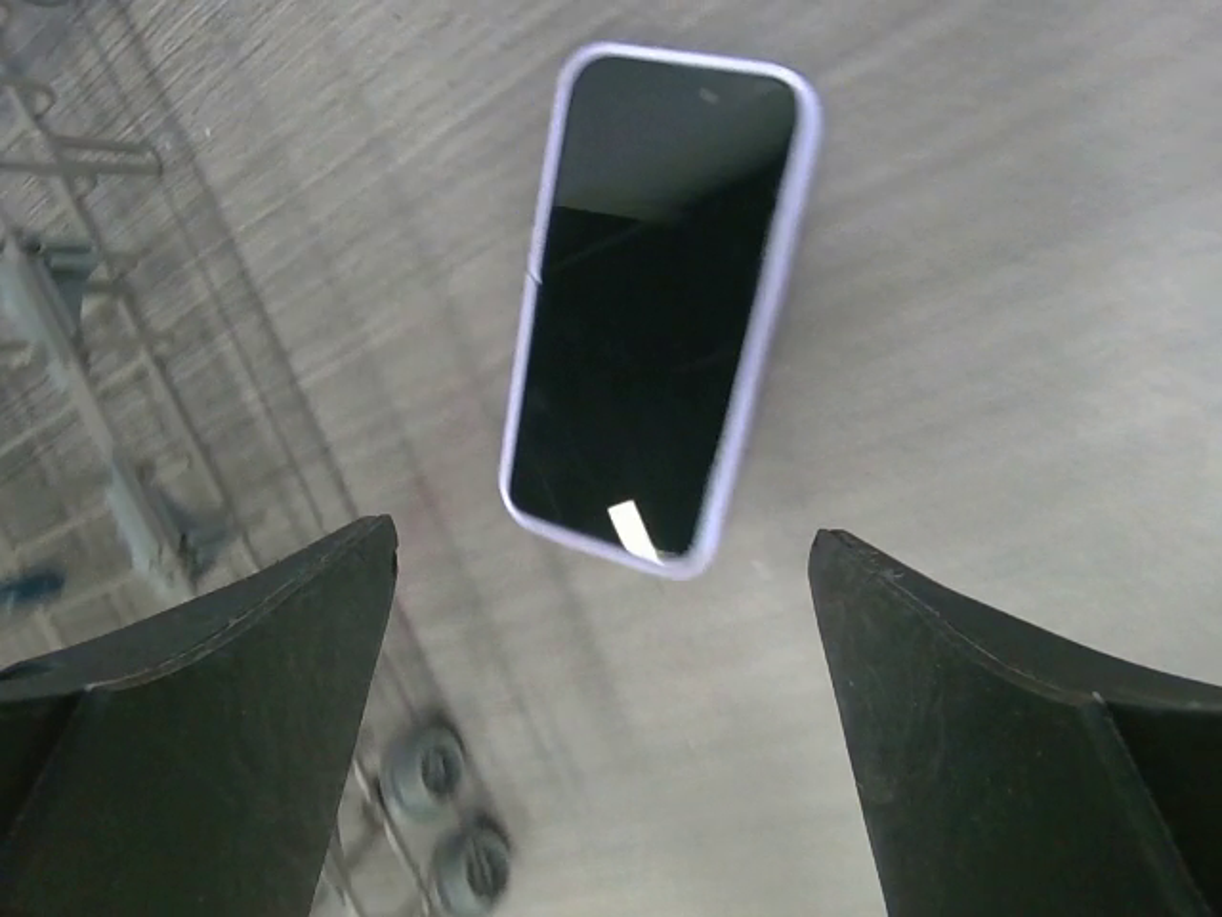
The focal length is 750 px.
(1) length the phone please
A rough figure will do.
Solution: 6 inches
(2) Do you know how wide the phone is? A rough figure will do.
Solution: 3 inches
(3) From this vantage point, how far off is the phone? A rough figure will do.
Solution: 8 inches
